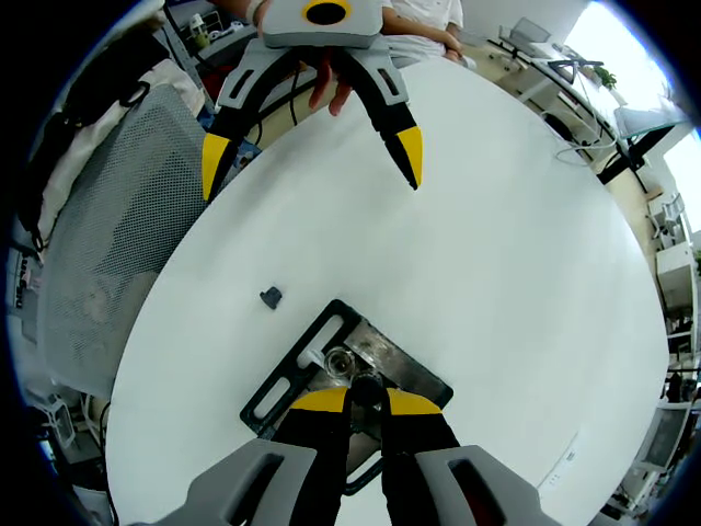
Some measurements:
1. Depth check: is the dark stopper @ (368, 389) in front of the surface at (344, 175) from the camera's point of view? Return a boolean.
true
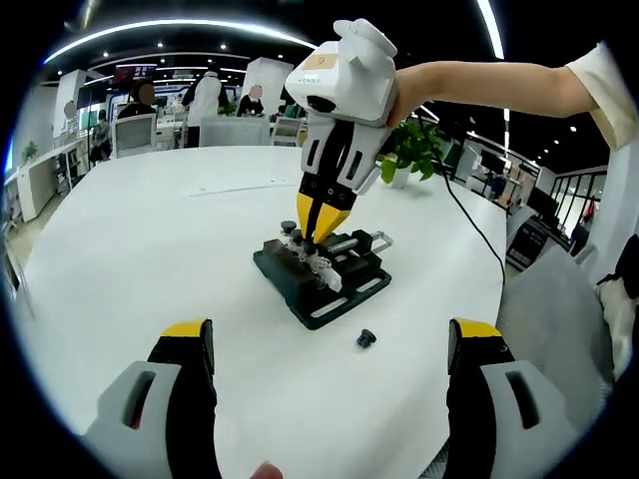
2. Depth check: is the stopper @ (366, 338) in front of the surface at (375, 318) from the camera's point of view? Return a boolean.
true
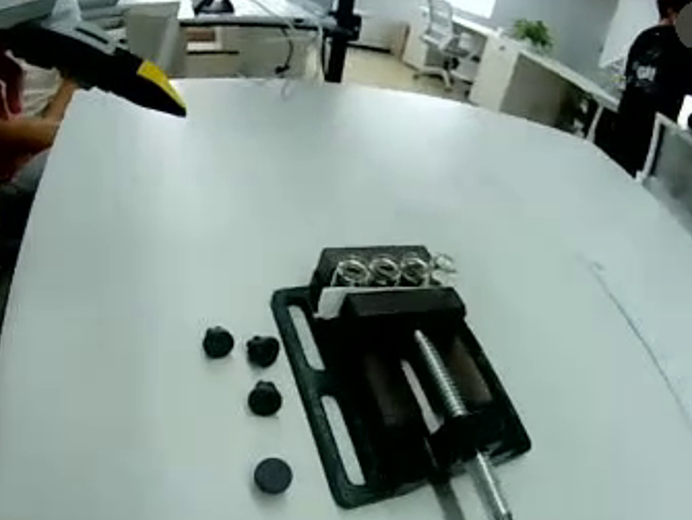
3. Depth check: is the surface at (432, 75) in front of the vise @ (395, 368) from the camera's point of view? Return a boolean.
false
